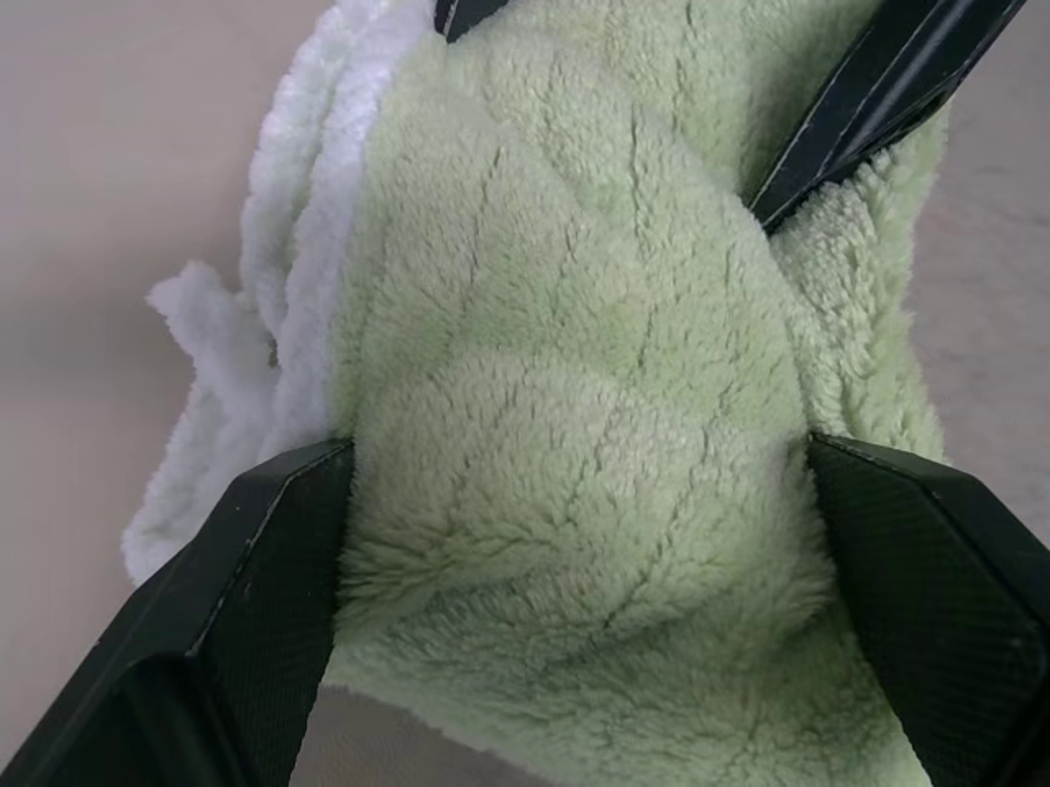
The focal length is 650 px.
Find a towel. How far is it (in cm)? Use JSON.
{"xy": [515, 282], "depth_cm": 8.8}
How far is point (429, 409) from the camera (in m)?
0.083
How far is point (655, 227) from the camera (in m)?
0.095
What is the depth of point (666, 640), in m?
0.078
